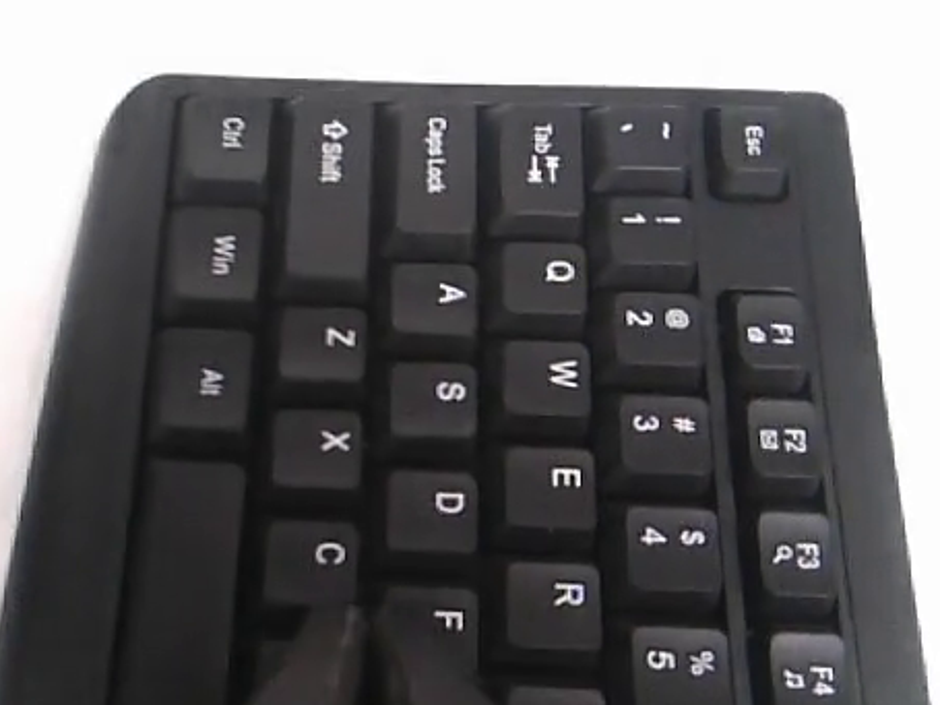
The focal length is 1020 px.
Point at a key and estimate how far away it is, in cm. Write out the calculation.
Pixel: (327, 205)
Edges: (285, 198), (370, 202)
Span in pixels = sqrt((370 - 285)^2 + (202 - 198)^2) = 85 px
Physical span: about 1.5 cm
Depth = focal length * physical span / span in pixels = 1020 * 1.5 / 85 = 18.0 cm
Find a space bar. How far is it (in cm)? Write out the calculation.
Pixel: (176, 635)
Edges: (121, 638), (229, 649)
Span in pixels = sqrt((229 - 121)^2 + (649 - 638)^2) = 109 px
Physical span: about 1.8 cm
Depth = focal length * physical span / span in pixels = 1020 * 1.8 / 109 = 16.8 cm
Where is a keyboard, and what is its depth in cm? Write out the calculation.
Pixel: (507, 362)
Edges: (33, 466), (904, 543)
Span in pixels = sqrt((904 - 33)^2 + (543 - 466)^2) = 874 px
Physical span: about 14.3 cm
Depth = focal length * physical span / span in pixels = 1020 * 14.3 / 874 = 16.7 cm
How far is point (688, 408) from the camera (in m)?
0.17
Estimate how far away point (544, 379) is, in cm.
17.1
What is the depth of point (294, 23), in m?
0.22
